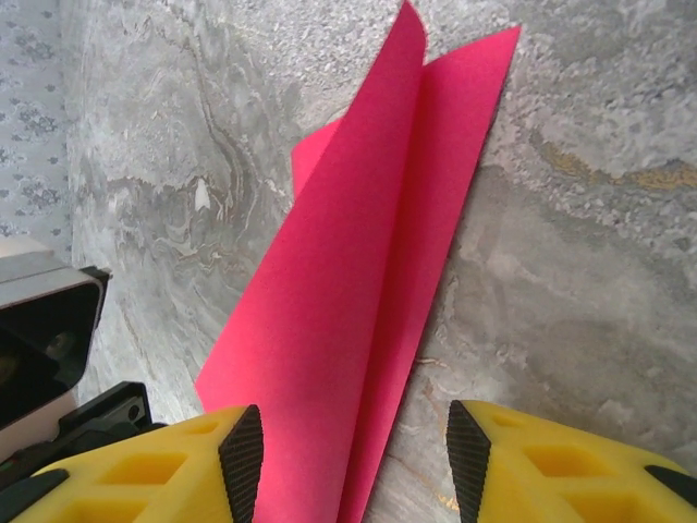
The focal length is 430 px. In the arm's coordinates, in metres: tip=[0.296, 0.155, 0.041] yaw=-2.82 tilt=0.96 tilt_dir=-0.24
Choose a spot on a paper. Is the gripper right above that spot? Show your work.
Paper: pixel (352, 240)
Where the gripper would land: (443, 394)
Offset right in the picture ≈ -0.012 m
Offset up in the picture ≈ 0.041 m
Picture right, in the arm's axes = (cos(yaw), sin(yaw)) = (cos(-2.82), sin(-2.82)) = (-0.949, -0.316)
Picture up, in the arm's axes = (-sin(yaw), cos(yaw)) = (0.316, -0.949)
Move = offset right · picture right + offset up · picture up = -0.012 · (-0.949, -0.316) + 0.041 · (0.316, -0.949) = (0.024, -0.035) m
Target = tip + move = (0.296, 0.155) + (0.024, -0.035) = (0.320, 0.120) m
Distance to move = √(0.024² + (-0.035)²) = 0.042 m
Lined up (within 0.02 m)? 0.042 ≥ 0.02, so no
